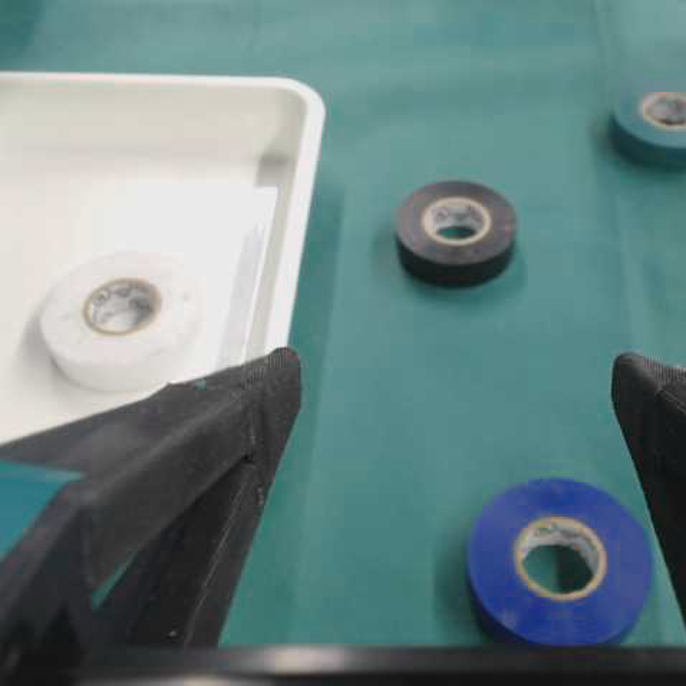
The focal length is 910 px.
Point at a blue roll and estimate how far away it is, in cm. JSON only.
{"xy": [571, 515], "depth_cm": 38.2}
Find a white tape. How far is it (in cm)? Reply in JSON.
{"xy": [119, 319], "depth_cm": 45.1}
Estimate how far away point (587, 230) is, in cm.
52.3
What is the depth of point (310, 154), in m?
0.494
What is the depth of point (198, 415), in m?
0.121
